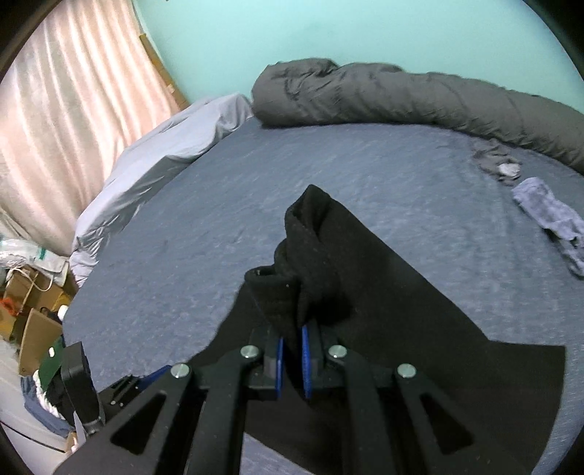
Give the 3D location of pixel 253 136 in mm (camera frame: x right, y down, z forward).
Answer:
(-145, -453, 790)

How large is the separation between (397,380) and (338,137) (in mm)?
651

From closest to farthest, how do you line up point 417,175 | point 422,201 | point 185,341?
point 185,341, point 422,201, point 417,175

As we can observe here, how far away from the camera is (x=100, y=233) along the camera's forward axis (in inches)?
22.58

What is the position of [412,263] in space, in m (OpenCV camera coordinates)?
(0.168, 0.015, 0.277)

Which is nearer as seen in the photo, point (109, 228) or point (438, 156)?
point (438, 156)

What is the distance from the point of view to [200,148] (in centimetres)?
81.2

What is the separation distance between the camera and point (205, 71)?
1031mm

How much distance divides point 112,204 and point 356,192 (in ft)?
2.486

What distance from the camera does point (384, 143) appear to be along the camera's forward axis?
50.2cm

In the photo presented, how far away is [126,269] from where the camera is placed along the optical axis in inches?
18.02

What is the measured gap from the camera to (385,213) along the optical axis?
1.153ft

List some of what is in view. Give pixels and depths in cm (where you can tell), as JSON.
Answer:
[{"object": "black garment", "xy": [384, 310]}, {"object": "bedspread", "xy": [219, 219], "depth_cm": 47.2}, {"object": "small blue-grey cloth", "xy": [554, 219]}, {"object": "grey duvet", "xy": [401, 95], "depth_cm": 49.0}]

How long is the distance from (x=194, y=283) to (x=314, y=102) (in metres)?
0.658

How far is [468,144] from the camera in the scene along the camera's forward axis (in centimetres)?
41.5

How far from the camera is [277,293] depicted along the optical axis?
0.097 meters

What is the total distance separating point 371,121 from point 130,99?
56.41 inches
